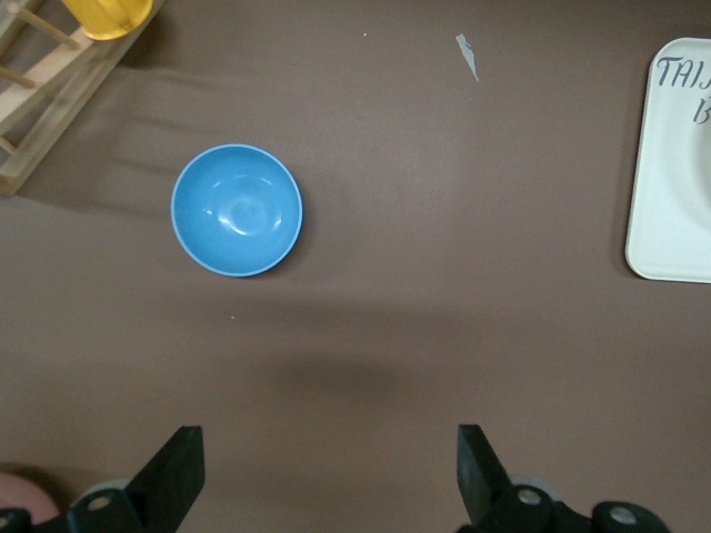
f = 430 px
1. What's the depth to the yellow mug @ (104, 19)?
~39.0 centimeters
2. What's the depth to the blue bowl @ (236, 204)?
~47.6 centimeters
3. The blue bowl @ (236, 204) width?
~13.5 centimeters
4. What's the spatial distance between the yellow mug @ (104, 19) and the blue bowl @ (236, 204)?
~20.3 centimeters
